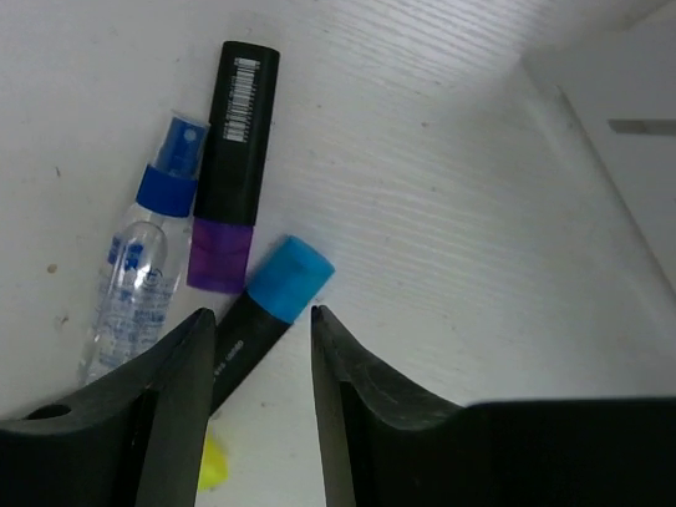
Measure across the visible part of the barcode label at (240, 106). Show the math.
Actual size ≈ 3.2 cm
Opposite edges: (235, 141), (247, 59)
Apparent size = sqrt((247 - 235)^2 + (141 - 59)^2) = 83 px
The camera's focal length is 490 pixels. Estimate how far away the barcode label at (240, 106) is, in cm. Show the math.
Depth = focal length * actual size / apparent size = 490 * 3.2 / 83 = 18.9 cm
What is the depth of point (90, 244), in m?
0.229
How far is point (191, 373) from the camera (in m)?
0.106
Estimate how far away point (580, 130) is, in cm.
20.2
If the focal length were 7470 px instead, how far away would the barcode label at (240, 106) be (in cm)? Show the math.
Depth = focal length * actual size / apparent size = 7470 * 3.2 / 83 = 288.0 cm
